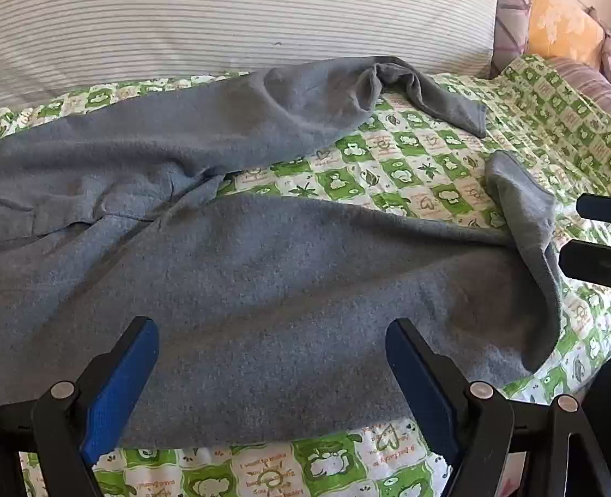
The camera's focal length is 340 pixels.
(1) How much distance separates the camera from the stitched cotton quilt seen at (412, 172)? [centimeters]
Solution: 37.5
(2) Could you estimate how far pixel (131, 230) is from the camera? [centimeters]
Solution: 25.8
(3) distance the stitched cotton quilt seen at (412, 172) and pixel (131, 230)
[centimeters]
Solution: 30.8
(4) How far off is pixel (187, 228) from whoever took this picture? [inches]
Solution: 10.4
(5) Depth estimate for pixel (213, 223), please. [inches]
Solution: 10.7
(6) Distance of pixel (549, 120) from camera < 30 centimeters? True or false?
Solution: False
